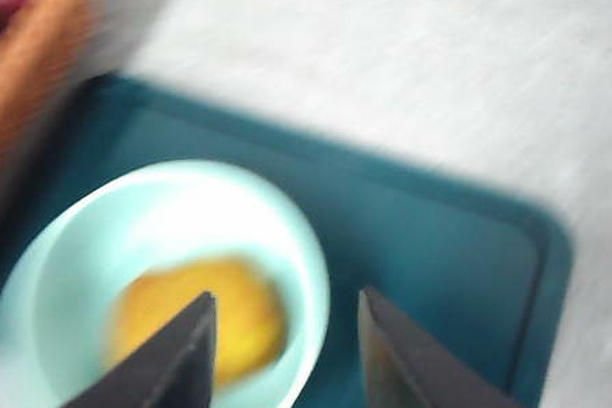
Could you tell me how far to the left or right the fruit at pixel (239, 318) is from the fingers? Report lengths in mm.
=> Left 19 millimeters
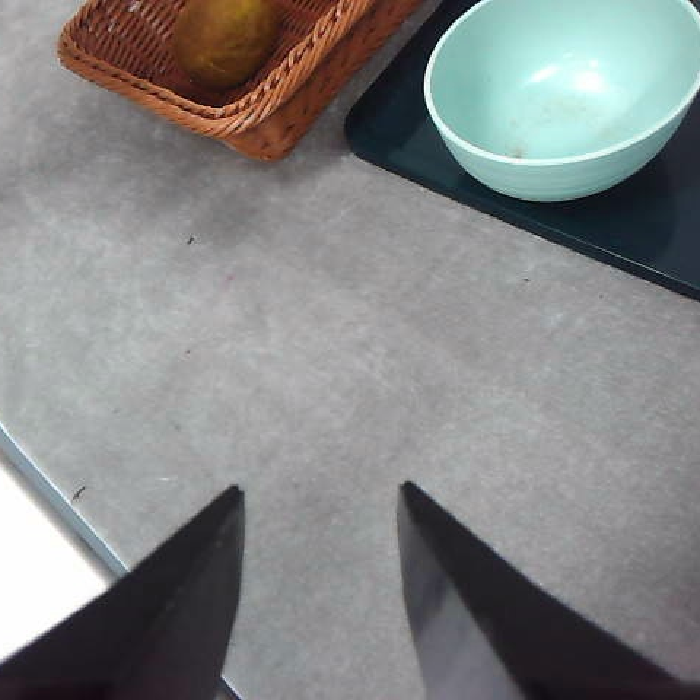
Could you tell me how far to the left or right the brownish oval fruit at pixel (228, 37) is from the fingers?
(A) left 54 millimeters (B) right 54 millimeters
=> A
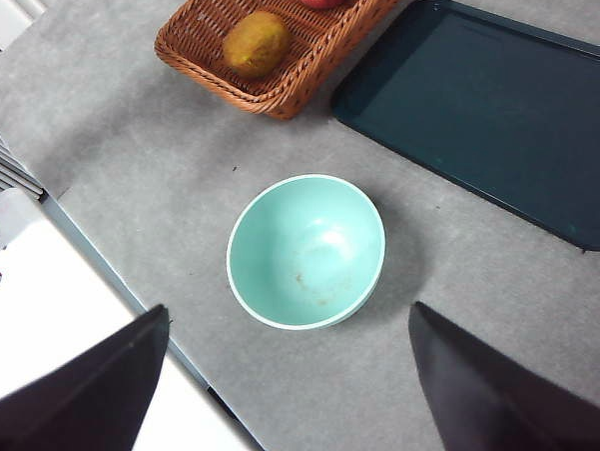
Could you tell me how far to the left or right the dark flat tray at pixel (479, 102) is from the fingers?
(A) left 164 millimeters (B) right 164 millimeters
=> B
